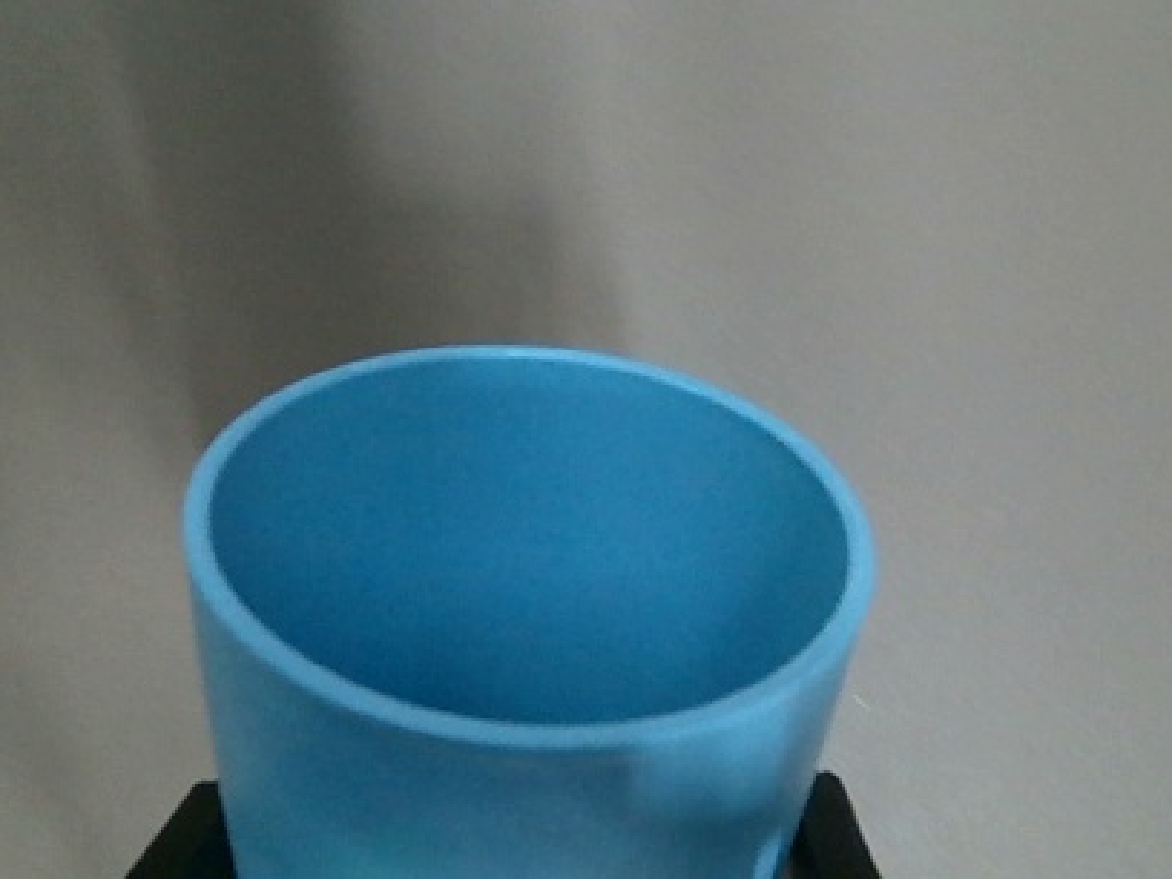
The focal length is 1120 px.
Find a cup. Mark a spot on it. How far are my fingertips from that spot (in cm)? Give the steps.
Where the fingertips would meet: at (517, 817), depth ~ 16.4 cm
Cup: at (529, 596), depth ~ 16.9 cm
Ahead = object depth - fingertip depth = 16.9 - 16.4 = 0.5 cm
Right of the fingertips ~ 0.2 cm
Down from the fingertips ~ -3.2 cm
Straight-line distance = sqrt(ahead**2 + right**2 + down**2) = sqrt(0.5**2 + 0.2**2 + (-3.2)**2) = 3.2 cm
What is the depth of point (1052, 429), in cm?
25.1
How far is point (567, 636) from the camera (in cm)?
17.0
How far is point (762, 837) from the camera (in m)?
0.12
